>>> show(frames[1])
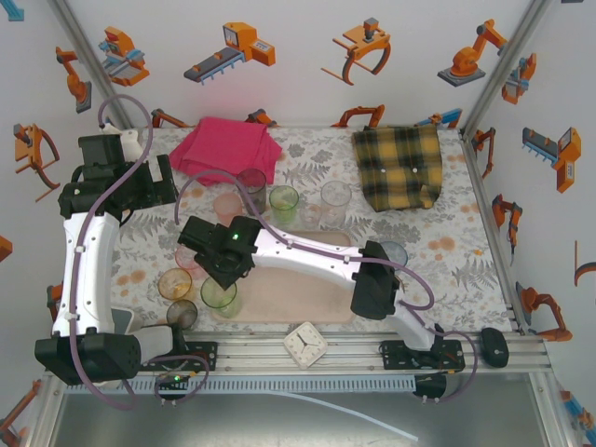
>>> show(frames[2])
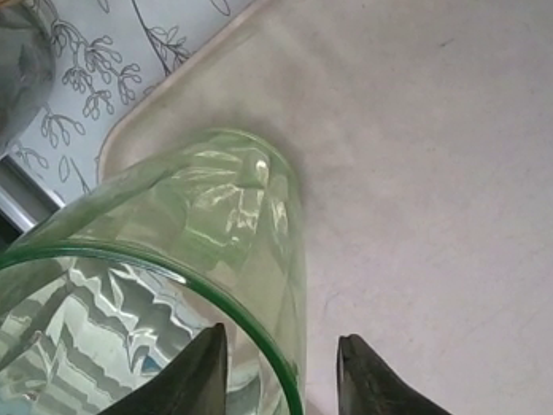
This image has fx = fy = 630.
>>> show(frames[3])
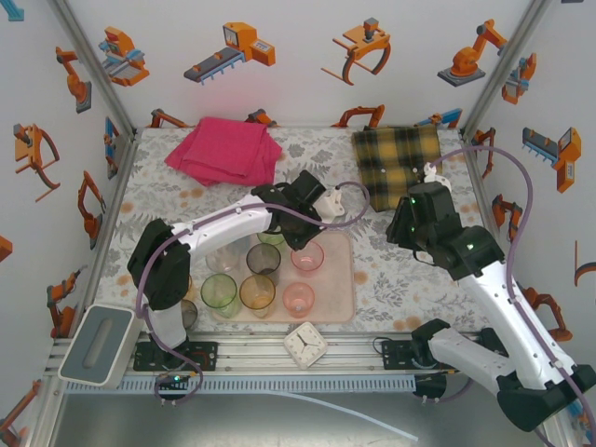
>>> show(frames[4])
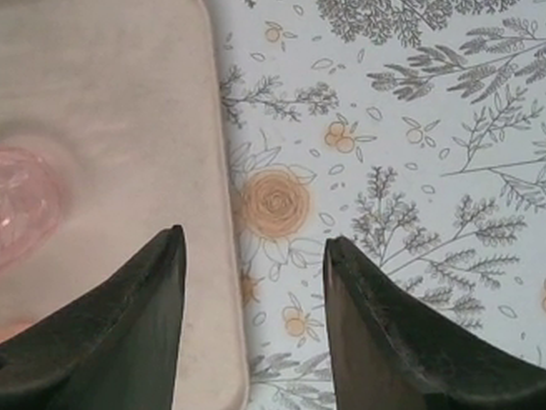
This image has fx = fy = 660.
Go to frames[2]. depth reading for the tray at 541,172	240 millimeters
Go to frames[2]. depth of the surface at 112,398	171 millimeters
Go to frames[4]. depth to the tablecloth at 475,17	329 millimeters
